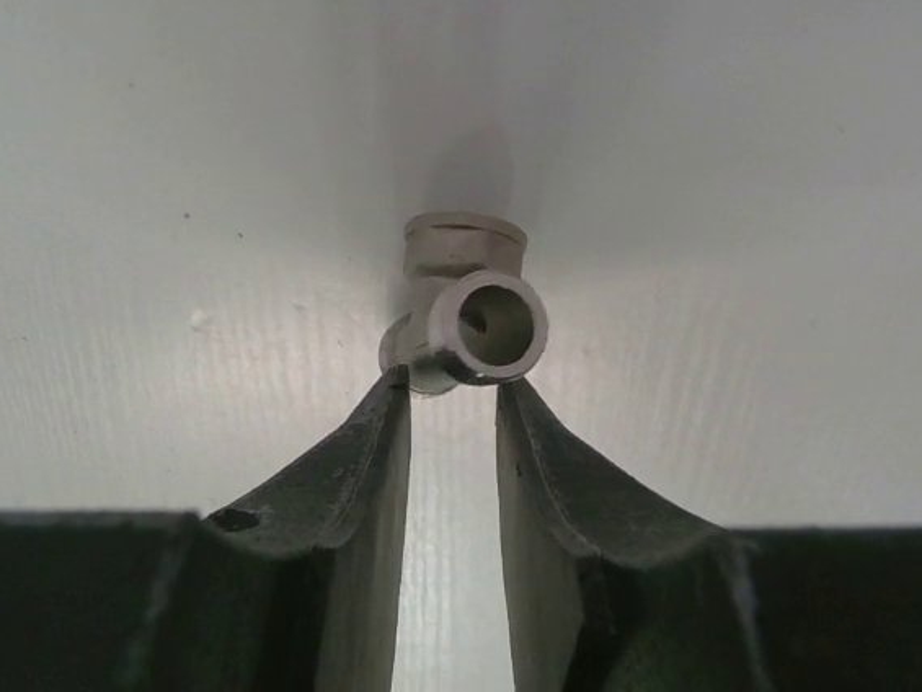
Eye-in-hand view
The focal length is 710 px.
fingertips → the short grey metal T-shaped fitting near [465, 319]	2 cm.
